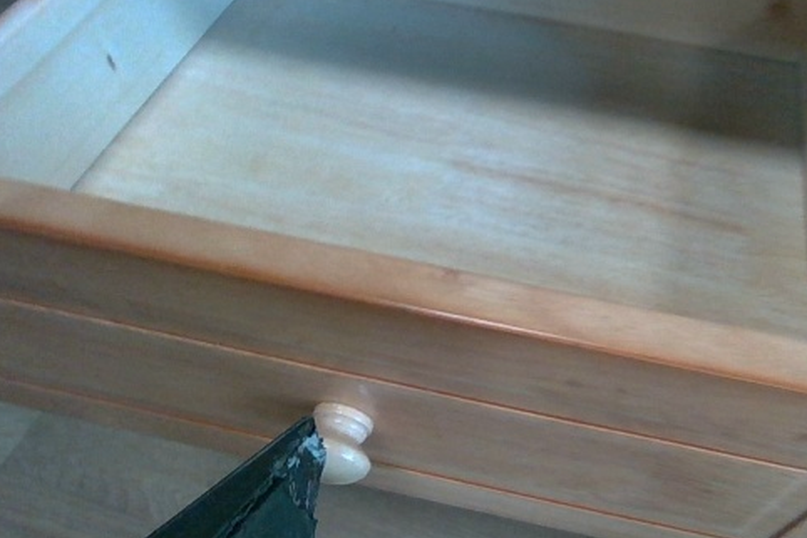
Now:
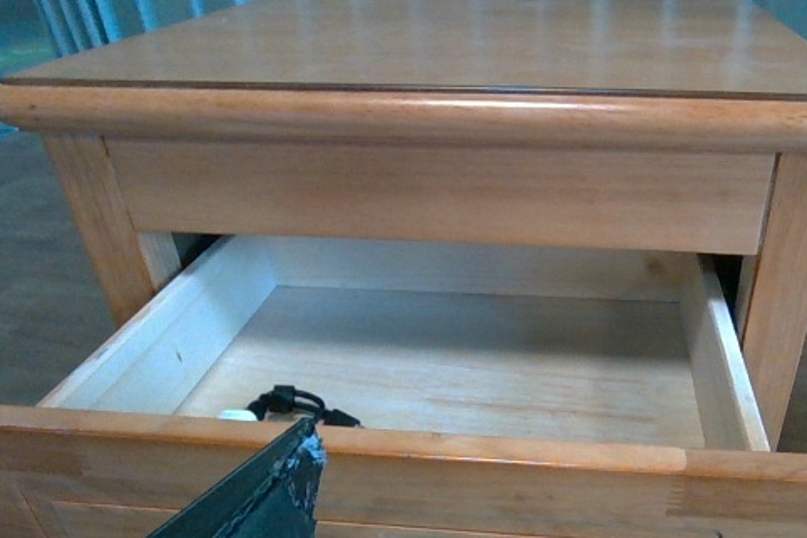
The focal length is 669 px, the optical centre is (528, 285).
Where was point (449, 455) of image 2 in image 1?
[470, 314]
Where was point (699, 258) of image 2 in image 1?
out of view
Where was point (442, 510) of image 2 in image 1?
[453, 377]
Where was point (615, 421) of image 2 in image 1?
[693, 224]
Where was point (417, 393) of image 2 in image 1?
[435, 149]
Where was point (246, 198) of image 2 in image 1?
out of view
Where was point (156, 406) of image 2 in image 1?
[84, 130]
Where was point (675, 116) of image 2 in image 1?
out of view
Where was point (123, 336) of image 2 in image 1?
[7, 24]
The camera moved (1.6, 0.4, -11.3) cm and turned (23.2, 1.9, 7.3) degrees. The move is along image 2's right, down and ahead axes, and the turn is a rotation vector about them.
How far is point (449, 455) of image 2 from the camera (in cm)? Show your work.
In image 1: (470, 314)
Lens distortion: small
Without the rotation = (470, 314) rotated by (-23.2, -1.9, -7.3) degrees = (463, 617)
Shift in y = 617 - 455 = 162 px
Pixels from centre = 617 - 285 = 332 px
Depth = (focal length · move down - pixels from centre · move ahead) / shift = (669 · 0.4 - 332 · (-11.3)) / 162 = (267.6 - (-3751.6)) / 162 = 4019.2 / 162 = 24.8 cm
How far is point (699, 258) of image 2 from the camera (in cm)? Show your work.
In image 1: out of view, so can't triangulate
Depth by eye ≈ 44.4 cm
